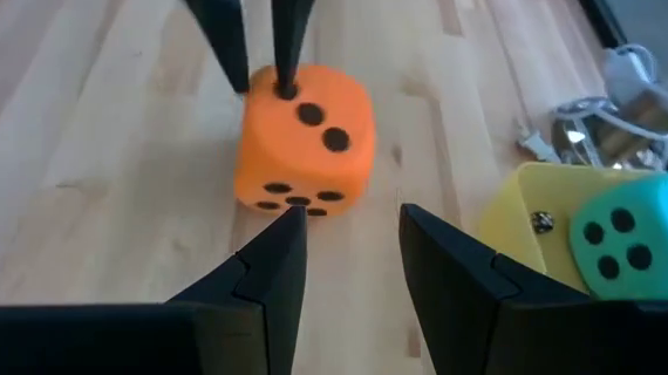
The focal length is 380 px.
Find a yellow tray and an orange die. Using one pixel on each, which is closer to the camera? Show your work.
Yellow tray: pixel (550, 188), depth ≈ 27.8 cm
Orange die: pixel (309, 135), depth ≈ 21.5 cm
Comparison: 21.5 < 27.8
Closer to the camera: orange die
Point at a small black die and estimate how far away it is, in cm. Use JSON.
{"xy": [542, 220], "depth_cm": 29.9}
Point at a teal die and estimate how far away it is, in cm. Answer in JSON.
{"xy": [635, 230], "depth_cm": 25.0}
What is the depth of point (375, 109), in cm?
34.6
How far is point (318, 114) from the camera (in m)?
0.22
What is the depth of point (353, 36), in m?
0.39
